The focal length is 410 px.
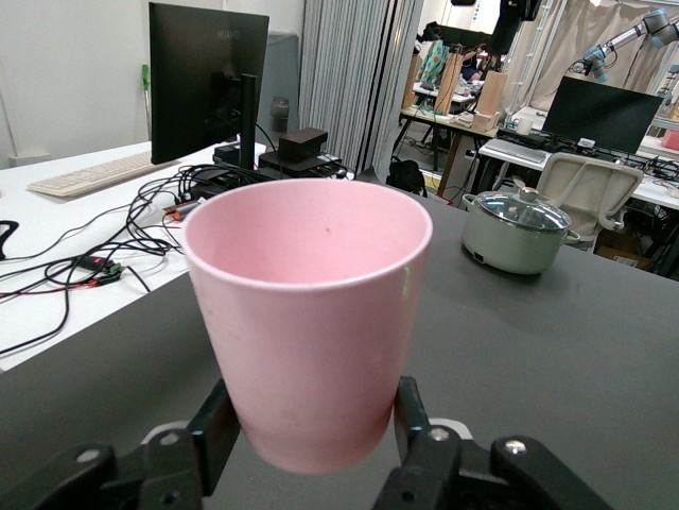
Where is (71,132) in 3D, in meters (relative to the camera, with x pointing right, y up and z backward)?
(-1.465, 0.687, -2.199)

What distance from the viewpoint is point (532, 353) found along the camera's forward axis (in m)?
0.78

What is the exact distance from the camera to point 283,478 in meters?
0.50

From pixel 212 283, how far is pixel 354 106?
2.57 metres

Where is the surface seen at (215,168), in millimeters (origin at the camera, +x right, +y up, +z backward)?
(-368, 264, -1187)

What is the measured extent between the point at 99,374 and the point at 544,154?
2.44 m

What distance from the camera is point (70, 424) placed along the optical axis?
0.51m

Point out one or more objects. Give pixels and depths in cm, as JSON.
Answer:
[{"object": "cup", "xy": [308, 308], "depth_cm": 8.9}]

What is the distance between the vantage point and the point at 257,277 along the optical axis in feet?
0.50

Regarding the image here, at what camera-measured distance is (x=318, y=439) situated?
12.1cm

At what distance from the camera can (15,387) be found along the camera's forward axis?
54.3cm

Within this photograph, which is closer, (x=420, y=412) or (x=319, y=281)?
(x=420, y=412)

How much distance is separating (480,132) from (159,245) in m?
2.21

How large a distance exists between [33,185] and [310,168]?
0.74 m

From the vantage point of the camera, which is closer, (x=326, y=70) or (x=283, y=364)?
(x=283, y=364)

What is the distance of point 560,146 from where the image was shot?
7.778ft

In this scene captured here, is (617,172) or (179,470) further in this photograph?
(617,172)

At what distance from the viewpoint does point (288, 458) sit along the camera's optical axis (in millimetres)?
128
